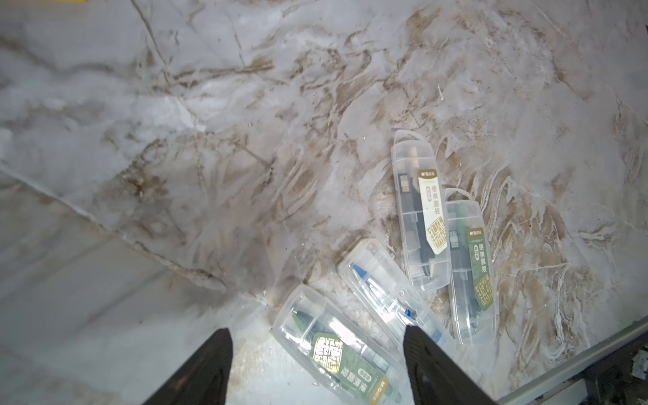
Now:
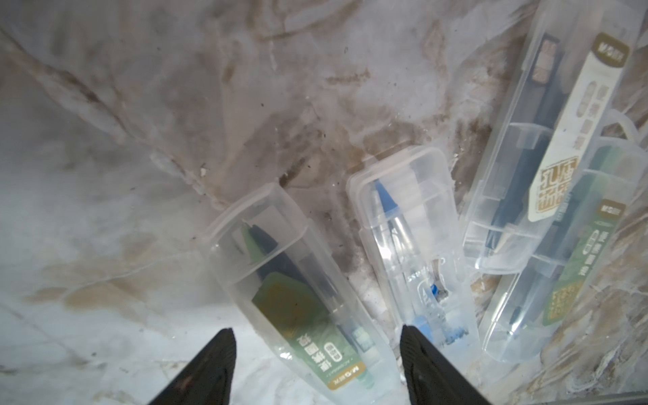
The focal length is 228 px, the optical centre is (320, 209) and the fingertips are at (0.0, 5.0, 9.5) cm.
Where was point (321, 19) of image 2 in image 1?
[302, 204]
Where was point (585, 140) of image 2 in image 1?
[439, 208]
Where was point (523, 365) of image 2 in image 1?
[501, 348]
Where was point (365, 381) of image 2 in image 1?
[392, 395]
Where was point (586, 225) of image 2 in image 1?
[468, 245]
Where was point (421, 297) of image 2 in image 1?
[401, 320]
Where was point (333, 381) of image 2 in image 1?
[372, 398]
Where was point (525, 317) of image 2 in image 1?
[470, 310]
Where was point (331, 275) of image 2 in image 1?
[348, 326]
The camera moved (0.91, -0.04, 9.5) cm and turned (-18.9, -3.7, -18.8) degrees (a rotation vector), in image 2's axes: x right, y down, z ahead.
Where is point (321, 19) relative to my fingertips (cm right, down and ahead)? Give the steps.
Same point in image 1: (302, 204)
Lens distortion: small, but non-square pixels can throw off triangulation
Depth by eye ≈ 8.7 cm
Right of the camera ≈ 0.0 cm
Down from the camera ≈ -6.8 cm
From the fingertips = (right, down, depth) - fingertips = (0.0, -6.8, 8.7) - (0.0, 5.0, 9.5) = (0.0, -11.8, -0.8) cm
If I closed now, would that point be between the fingertips? no
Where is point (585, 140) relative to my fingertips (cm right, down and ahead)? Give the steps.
Same point in image 1: (439, 208)
Lens distortion: small
Without the rotation = (439, 208) rotated by (18.9, 3.7, 18.8) degrees = (468, 175)
Disparity in x = 468 - 585 = -117 px
Pixels from centre = 468 - 320 = 148 px
Depth = (focal length × move right - pixels from centre × move ahead) / disparity = (228 × 0.91 - 148 × 9.5) / (-117) = (207.48 - 1406) / (-117) = -1198.52 / (-117) = 10.2 cm
Right of the camera = (x - centre x) × depth / focal length = (585 - 320) × 10.2 / 228 = 11.9 cm
Down from the camera = (y - centre y) × depth / focal length = (140 - 209) × 10.2 / 228 = -3.1 cm
From the fingertips = (right, down, depth) - fingertips = (11.9, -3.1, 10.2) - (0.0, 5.0, 9.5) = (11.9, -8.1, 0.7) cm
If I closed now, would that point be between the fingertips? no
